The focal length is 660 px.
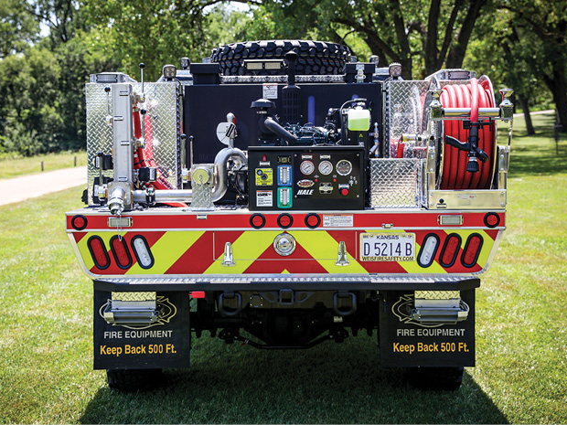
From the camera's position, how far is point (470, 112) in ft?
13.1

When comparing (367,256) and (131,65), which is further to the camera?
(131,65)

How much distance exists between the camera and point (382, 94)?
5.29 meters

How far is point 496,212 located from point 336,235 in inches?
38.7

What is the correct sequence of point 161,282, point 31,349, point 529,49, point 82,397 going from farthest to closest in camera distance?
point 529,49 → point 31,349 → point 82,397 → point 161,282

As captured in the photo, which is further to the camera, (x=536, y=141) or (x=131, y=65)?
(x=536, y=141)

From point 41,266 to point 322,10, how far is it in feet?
37.1

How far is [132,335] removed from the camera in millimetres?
4312

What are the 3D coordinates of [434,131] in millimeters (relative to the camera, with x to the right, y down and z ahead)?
(941, -506, 4081)

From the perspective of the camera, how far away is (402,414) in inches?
173

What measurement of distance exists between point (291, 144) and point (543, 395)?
2.60m

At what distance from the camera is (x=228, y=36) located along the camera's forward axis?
3098 centimetres

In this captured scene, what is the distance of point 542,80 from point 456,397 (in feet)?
139

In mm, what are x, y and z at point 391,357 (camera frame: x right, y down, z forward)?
(709, 952, 4300)

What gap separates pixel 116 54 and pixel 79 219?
1946 centimetres

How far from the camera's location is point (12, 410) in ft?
15.1

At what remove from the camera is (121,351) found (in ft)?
14.1

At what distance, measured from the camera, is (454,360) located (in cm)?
429

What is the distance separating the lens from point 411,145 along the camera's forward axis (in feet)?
16.2

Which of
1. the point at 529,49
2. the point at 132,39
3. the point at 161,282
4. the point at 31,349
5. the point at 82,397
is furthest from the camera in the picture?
the point at 529,49

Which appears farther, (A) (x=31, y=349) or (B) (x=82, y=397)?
(A) (x=31, y=349)

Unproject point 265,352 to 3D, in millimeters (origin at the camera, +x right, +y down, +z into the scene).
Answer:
(-158, 1241, 5848)

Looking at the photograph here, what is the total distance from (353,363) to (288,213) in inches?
78.8
